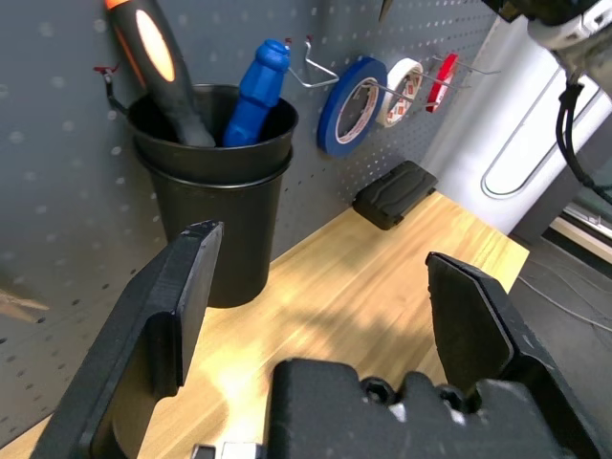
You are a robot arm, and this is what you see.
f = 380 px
1. Point <255, 262> is how far from the camera?
22.9 cm
2. Of point <402, 337> and point <495, 129>, which has the smaller depth?
point <402, 337>
3. how far away is point <100, 243> from the camera in this shot
26.8 cm
4. Does the camera see point <152, 135> from a shorter distance than point <424, 284>? Answer yes or no.
yes
